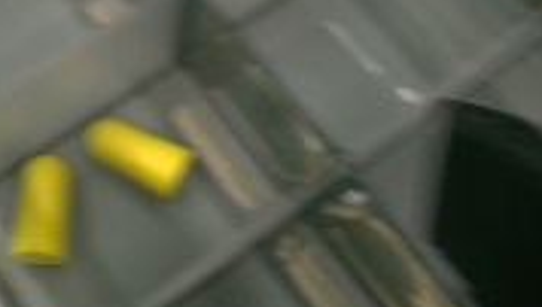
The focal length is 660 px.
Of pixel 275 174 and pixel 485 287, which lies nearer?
pixel 485 287

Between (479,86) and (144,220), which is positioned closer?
(144,220)

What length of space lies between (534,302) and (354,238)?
0.216 feet

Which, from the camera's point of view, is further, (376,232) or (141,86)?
(141,86)

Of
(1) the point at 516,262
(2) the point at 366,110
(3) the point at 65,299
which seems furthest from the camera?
(2) the point at 366,110

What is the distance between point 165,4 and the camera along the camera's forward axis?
134mm

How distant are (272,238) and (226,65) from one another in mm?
44

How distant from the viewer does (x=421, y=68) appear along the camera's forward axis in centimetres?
18.5

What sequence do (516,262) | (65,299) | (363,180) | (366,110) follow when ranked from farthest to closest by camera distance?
(366,110), (65,299), (363,180), (516,262)

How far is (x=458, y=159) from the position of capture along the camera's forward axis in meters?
0.092

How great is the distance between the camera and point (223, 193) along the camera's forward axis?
0.537ft

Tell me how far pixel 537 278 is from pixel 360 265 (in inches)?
3.00

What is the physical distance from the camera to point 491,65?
0.143 metres

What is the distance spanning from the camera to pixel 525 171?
0.267ft

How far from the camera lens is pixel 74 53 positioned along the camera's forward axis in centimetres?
12.4

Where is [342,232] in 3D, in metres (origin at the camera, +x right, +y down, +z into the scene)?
(0.015, 0.017, 0.153)

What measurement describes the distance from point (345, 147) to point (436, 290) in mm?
53

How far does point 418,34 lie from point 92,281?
107mm

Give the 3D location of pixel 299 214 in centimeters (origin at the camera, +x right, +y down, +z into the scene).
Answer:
(0.6, 1.4, 16.2)

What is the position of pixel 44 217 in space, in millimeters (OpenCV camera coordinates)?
(-50, 15, 141)

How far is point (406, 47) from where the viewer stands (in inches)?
7.31

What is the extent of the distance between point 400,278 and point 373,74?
60 millimetres

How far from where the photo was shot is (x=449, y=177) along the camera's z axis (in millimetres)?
94
